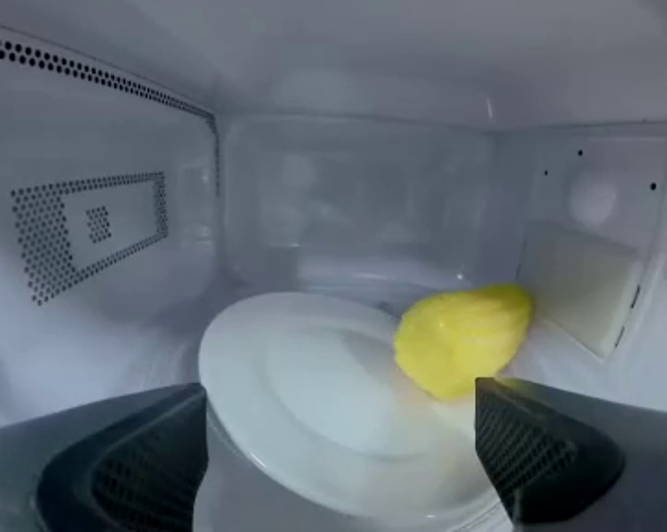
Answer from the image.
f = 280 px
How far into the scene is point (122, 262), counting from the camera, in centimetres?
Roughly 15.2 centimetres.

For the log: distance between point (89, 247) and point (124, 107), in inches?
Roughly 3.0 inches in a straight line.

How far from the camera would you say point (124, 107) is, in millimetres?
Close to 110 millimetres.

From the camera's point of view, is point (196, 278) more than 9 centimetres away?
yes

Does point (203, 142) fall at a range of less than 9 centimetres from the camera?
no

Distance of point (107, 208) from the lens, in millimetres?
About 135 millimetres from the camera.

